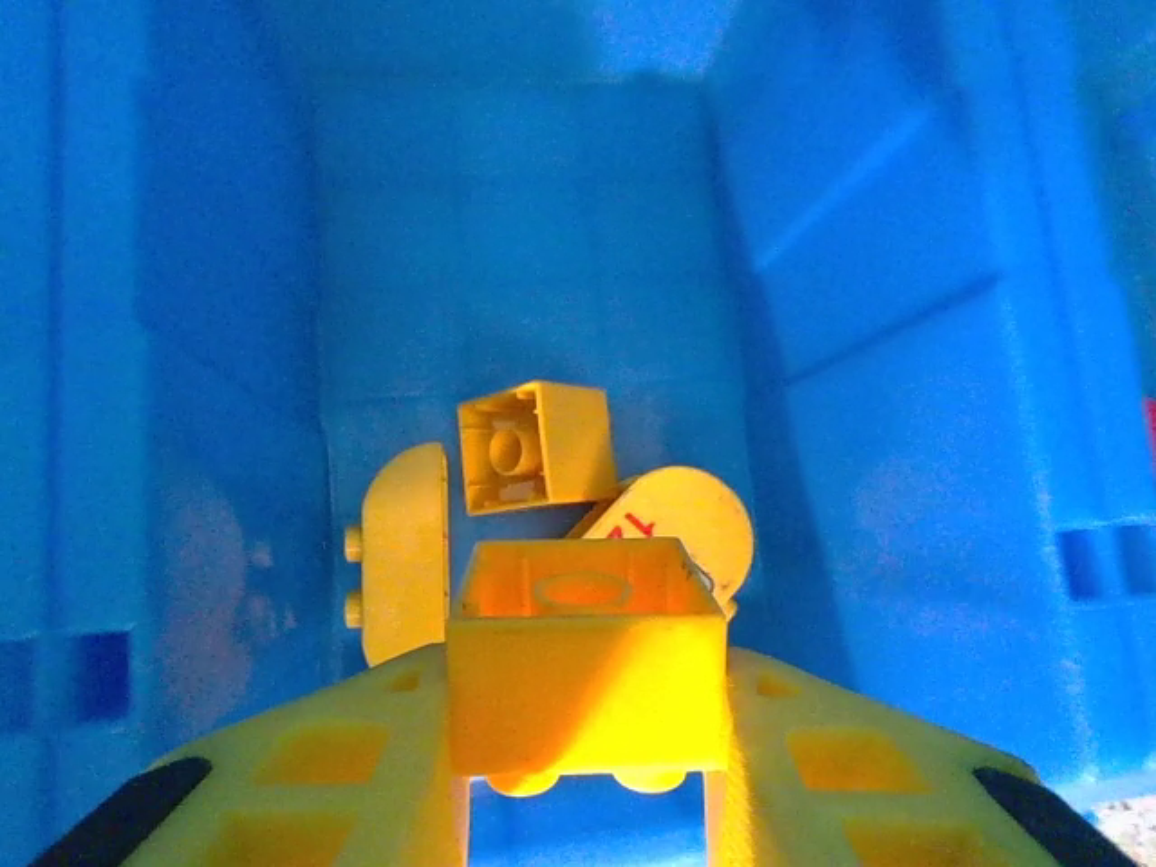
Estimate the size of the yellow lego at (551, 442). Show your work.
Actual size ≈ 4.1 cm
Endpoints: (463, 453), (609, 436)
Size in pixels = √((609 - 463)² + (453 - 436)²) = 147 px
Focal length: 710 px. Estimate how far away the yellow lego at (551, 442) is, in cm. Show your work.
Distance from the camera = focal length · actual size / size in pixels = 710 · 4.1 / 147 = 19.8 cm
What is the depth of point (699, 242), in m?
0.225
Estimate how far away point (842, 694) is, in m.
0.076
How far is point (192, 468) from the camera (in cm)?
11.0
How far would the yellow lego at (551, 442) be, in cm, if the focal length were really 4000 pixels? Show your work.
Distance from the camera = focal length · actual size / size in pixels = 4000 · 4.1 / 147 = 111.6 cm
